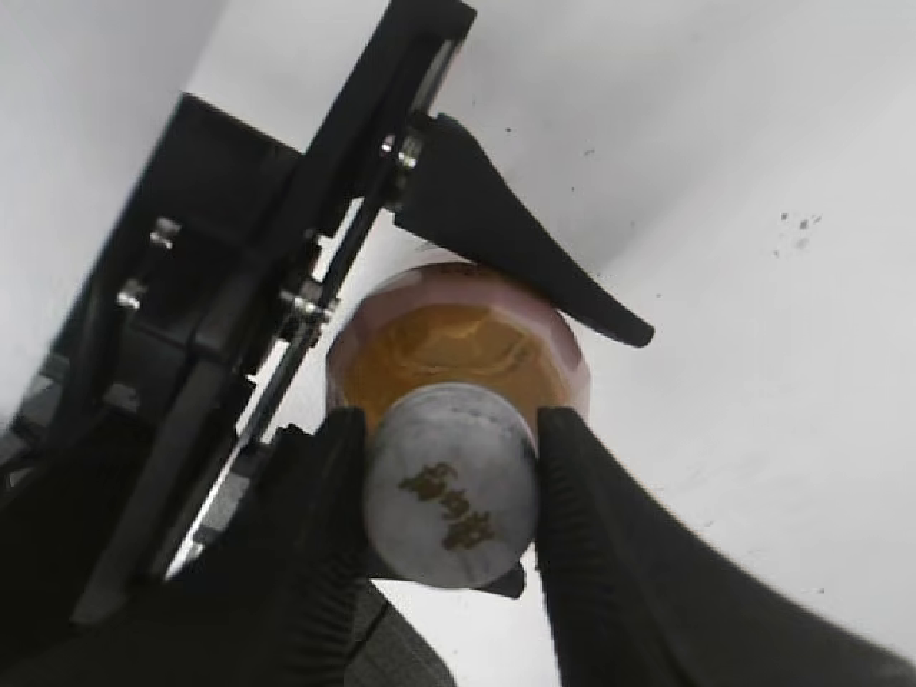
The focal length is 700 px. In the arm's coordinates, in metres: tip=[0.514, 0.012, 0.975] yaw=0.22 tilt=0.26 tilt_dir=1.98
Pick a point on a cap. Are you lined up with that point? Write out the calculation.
Cap: pixel (451, 495)
Spot straight below the gripper: (454, 464)
Error right in the picture: about 0.000 m
Error up in the picture: about 0.001 m
Picture right, in the arm's axes = (cos(yaw), sin(yaw)) = (cos(0.22), sin(0.22)) = (0.976, 0.218)
Picture up, in the arm's axes = (-sin(yaw), cos(yaw)) = (-0.218, 0.976)
Move = error right * picture right + error up * picture up = 0.000 * (0.976, 0.218) + 0.001 * (-0.218, 0.976) = (0.000, 0.001) m
Goal = tip + move = (0.514, 0.012) + (0.000, 0.001) = (0.514, 0.013) m
Distance to move = sqrt(0.000^2 + 0.001^2) = 0.001 m
Lined up (within 0.02 m)? 0.001 < 0.02, so yes
